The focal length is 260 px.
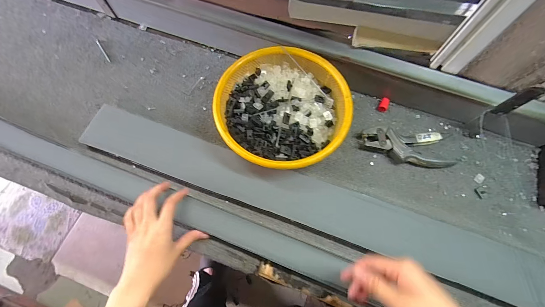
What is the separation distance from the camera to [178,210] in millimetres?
434

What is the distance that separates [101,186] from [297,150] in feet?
1.16

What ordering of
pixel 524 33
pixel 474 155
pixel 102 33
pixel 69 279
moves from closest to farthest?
pixel 524 33
pixel 474 155
pixel 102 33
pixel 69 279

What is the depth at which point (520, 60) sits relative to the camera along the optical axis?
41.6 centimetres

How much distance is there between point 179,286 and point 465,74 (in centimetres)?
148.3

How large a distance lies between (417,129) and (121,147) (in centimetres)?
58.3

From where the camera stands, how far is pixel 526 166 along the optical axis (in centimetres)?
50.8

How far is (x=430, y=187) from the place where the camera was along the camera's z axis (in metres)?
0.49

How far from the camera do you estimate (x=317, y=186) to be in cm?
44.9

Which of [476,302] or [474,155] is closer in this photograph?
[476,302]

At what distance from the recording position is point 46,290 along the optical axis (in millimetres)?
1338

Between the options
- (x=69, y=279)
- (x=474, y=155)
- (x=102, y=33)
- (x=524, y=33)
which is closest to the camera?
(x=524, y=33)

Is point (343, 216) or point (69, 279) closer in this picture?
point (343, 216)

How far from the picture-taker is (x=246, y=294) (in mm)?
1297

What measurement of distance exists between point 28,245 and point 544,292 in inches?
81.39

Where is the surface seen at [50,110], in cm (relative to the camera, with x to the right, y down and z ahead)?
(-45.3, -8.8, 53.0)

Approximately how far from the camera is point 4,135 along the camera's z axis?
498 mm

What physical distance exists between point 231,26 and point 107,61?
0.938 ft

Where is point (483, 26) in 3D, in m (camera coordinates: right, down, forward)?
(0.319, -0.191, 0.392)

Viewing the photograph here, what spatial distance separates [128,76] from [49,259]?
1.41m

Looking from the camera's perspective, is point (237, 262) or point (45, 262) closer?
point (237, 262)

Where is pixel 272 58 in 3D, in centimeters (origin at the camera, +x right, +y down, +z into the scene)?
(0.0, -18.8, 51.6)

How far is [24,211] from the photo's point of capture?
4.893ft
